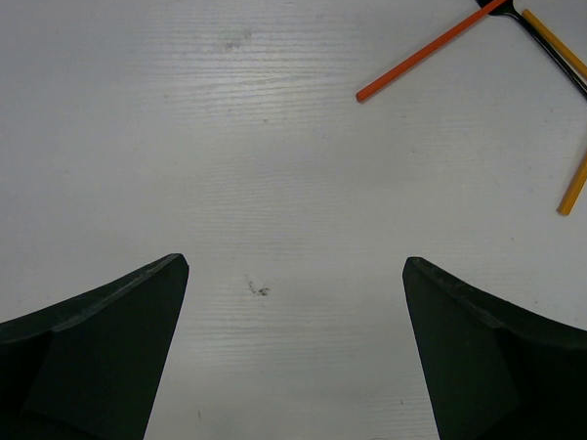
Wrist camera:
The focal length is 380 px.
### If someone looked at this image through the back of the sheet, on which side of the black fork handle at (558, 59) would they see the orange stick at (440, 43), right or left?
right

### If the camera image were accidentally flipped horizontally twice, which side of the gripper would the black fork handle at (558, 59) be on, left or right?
right

